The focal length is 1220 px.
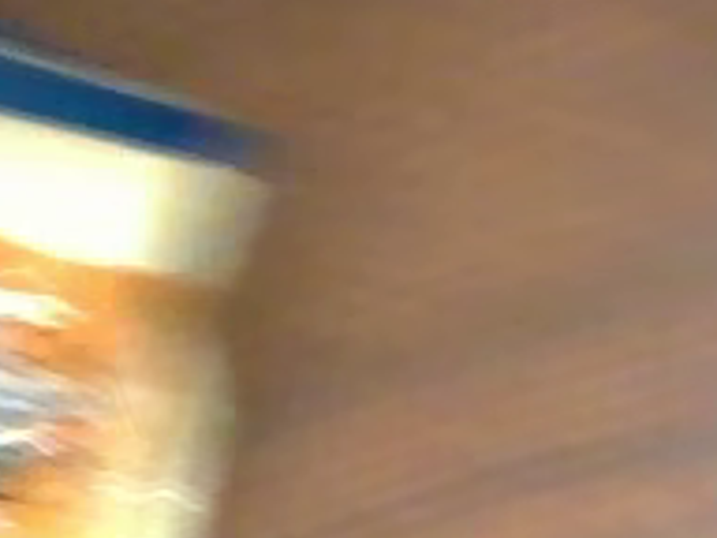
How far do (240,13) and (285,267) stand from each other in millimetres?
30

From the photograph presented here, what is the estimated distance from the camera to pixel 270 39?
0.14 m

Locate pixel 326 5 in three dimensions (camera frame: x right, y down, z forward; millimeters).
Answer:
(-4, -30, 139)

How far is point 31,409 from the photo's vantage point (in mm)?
126

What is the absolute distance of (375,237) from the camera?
0.468ft

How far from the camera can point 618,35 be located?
14.0 cm

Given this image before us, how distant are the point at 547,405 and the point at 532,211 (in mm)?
23

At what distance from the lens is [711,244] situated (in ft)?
0.47

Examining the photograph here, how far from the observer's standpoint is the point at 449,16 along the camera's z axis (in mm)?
139

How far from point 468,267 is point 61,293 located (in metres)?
0.05

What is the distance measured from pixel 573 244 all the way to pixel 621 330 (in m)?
0.01

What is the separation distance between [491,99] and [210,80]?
0.03m

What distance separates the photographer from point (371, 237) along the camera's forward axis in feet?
0.47

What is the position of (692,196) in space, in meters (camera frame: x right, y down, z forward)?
(0.038, -0.008, 0.142)

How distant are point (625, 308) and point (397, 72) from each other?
3.8cm

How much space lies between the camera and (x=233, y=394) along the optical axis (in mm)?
145

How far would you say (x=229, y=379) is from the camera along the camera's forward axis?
14.4 centimetres

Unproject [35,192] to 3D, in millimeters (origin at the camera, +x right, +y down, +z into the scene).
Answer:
(-34, -8, 123)
